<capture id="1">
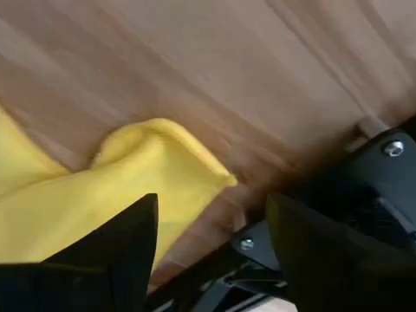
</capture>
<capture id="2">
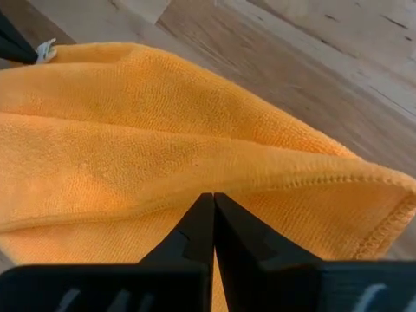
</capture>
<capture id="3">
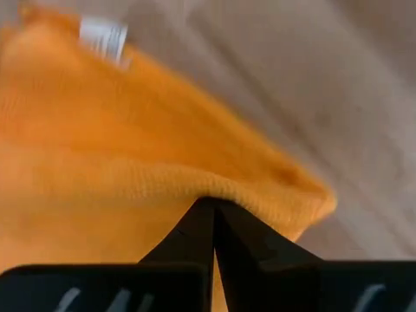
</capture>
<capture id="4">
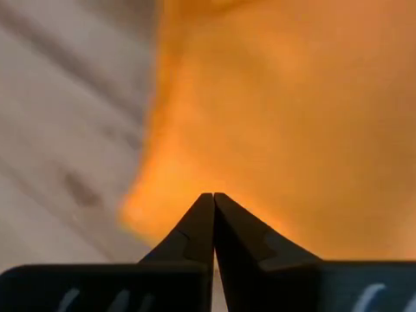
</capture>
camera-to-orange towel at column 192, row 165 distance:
6.5 inches
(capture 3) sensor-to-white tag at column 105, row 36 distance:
4.8 inches
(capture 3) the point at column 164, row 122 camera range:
4.9 inches
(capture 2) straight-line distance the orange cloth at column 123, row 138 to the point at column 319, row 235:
4.8 inches
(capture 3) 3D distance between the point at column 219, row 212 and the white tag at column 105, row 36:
3.7 inches
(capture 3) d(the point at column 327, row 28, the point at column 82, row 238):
5.7 inches
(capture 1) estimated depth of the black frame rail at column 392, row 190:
6.8 inches
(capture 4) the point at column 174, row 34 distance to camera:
6.2 inches
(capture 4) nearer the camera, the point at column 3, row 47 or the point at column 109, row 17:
the point at column 109, row 17
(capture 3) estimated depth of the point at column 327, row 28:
4.8 inches
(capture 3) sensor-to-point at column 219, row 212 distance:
3.4 inches
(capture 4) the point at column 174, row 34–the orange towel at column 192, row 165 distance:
2.9 inches
